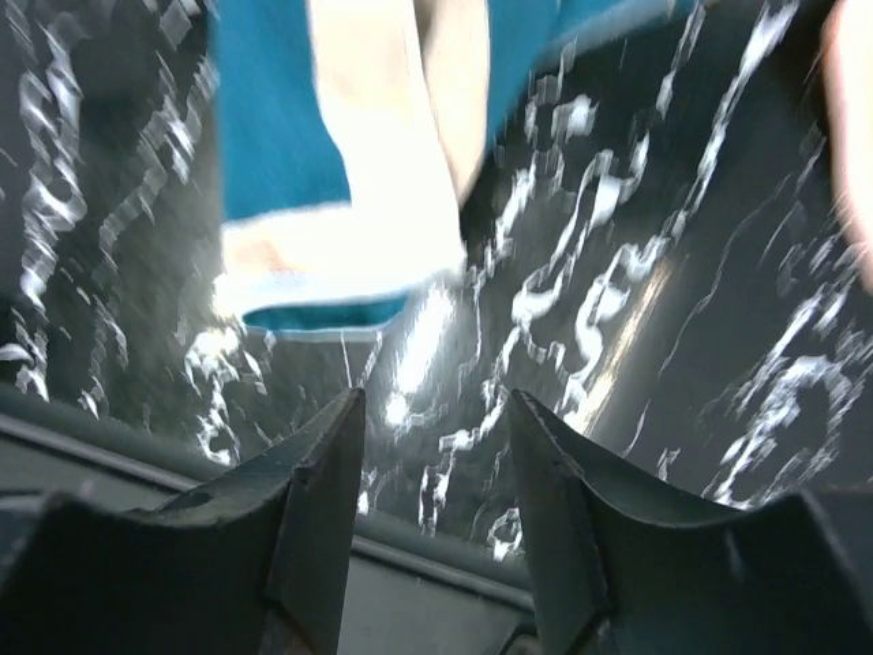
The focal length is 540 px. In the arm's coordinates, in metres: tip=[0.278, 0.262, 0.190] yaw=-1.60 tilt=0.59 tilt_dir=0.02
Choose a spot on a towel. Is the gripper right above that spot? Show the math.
Towel: at (364, 108)
Going straight down, the gripper lands at: (449, 282)
Offset right in the picture ≈ -0.038 m
Offset up in the picture ≈ 0.092 m
Picture right, in the arm's axes = (cos(yaw), sin(yaw)) = (cos(-1.60), sin(-1.60)) = (-0.029, -1.000)
Picture up, in the arm's axes = (-sin(yaw), cos(yaw)) = (1.000, -0.029)
Move = offset right × picture right + offset up × picture up = -0.038 × (-0.029, -1.000) + 0.092 × (1.000, -0.029) = (0.093, 0.035) m
Target = tip + move = (0.278, 0.262) + (0.093, 0.035) = (0.371, 0.297) m
Distance to move = √(0.093² + 0.035²) = 0.099 m
Lined up (within 0.02 m)? 0.099 ≥ 0.02, so no
